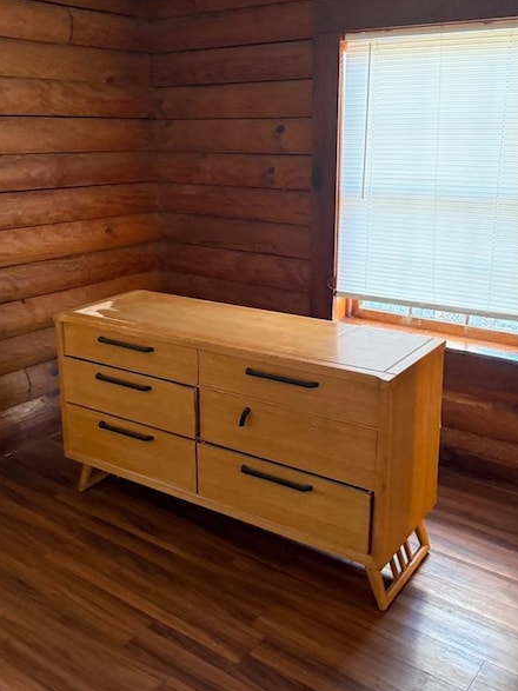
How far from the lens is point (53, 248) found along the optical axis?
10.1ft

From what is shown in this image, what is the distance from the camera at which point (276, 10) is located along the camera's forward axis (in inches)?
114

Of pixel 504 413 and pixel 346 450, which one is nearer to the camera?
pixel 346 450

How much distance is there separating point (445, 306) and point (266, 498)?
3.70 feet

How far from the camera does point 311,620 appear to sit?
2079 millimetres

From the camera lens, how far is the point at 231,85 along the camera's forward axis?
3131 mm

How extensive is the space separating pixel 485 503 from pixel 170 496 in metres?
1.22

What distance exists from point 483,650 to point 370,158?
184cm

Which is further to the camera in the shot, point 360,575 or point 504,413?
point 504,413

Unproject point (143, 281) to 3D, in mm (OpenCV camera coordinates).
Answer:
(-616, -339, 3600)

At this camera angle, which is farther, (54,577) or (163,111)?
(163,111)

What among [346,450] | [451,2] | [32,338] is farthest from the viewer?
[32,338]

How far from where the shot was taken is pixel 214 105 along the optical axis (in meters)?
3.21

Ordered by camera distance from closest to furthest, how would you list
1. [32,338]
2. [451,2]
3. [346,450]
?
[346,450]
[451,2]
[32,338]

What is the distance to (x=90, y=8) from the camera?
3004 mm

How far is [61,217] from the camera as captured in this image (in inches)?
122

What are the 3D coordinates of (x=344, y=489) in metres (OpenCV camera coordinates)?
(0.25, 0.42, 2.06)

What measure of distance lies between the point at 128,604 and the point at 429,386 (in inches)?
44.8

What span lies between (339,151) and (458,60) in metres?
0.59

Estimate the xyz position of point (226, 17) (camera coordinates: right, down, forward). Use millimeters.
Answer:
(-150, -1520, 3058)

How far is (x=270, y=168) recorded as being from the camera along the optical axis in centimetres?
310

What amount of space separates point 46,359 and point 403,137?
187cm

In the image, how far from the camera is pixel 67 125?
302 centimetres
